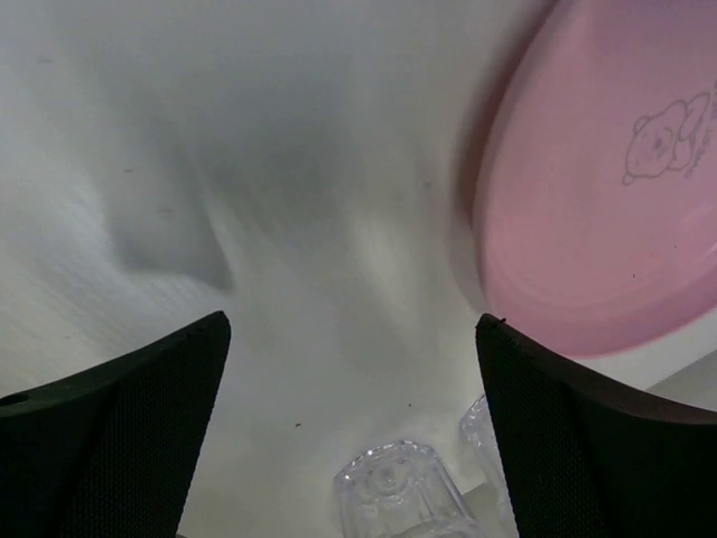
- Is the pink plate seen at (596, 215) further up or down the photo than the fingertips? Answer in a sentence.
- In the photo, the pink plate seen at (596, 215) appears further up.
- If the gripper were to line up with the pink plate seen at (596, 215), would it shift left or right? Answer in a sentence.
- Compared with the jaws, the pink plate is off to the right.
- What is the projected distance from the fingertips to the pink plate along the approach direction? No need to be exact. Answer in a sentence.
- The approach depth from the fingertips to the pink plate is about 6 cm.
